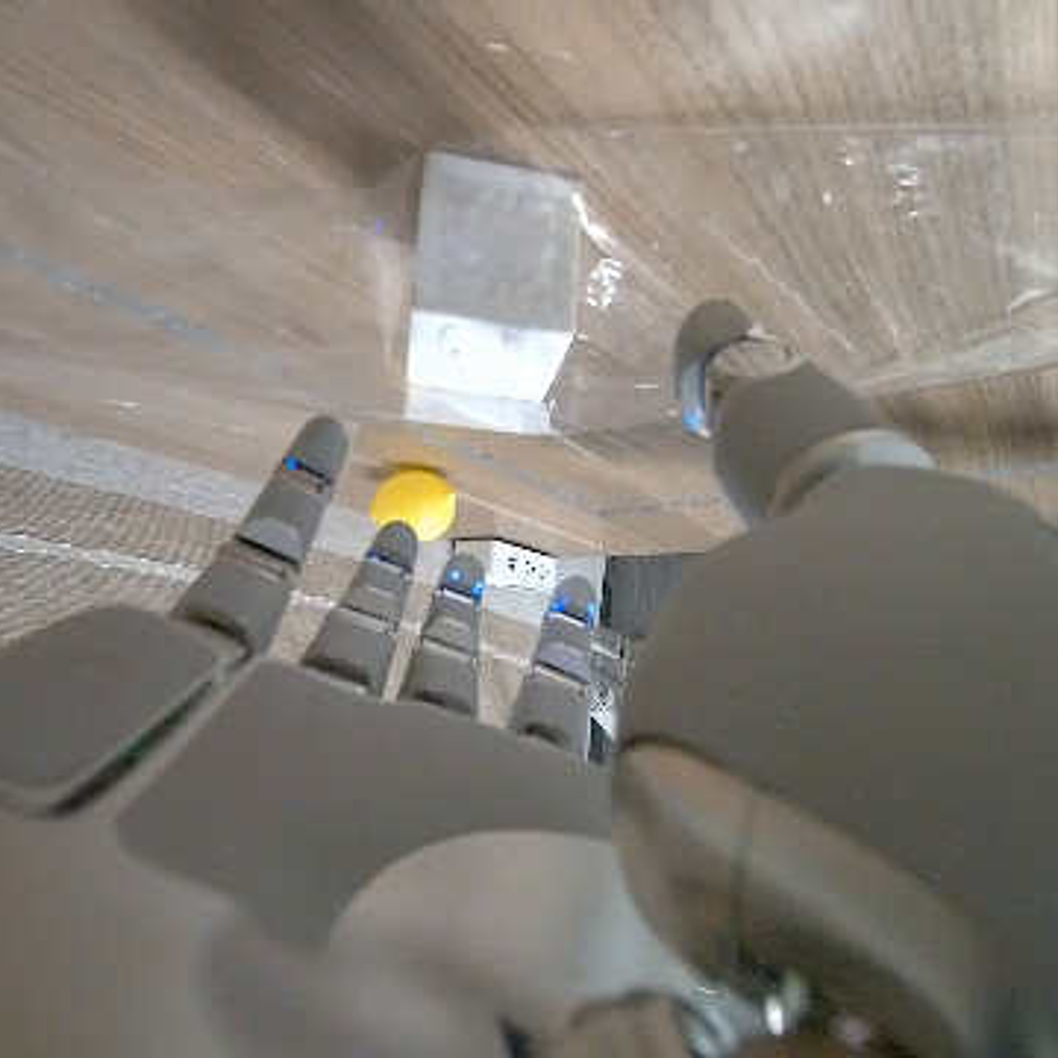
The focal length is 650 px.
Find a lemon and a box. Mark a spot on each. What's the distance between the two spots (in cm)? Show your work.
Lemon: pixel (409, 498), depth ≈ 54.2 cm
Box: pixel (495, 289), depth ≈ 21.5 cm
Gap across the image ≈ 7.7 cm
Depth gap = 54.2 - 21.5 = 32.7 cm
Distance = √(gap across the image² + depth gap²) = √(7.7² + 32.7²) = 33.6 cm
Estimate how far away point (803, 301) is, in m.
0.27
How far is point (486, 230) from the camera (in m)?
0.21
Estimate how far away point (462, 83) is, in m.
0.18
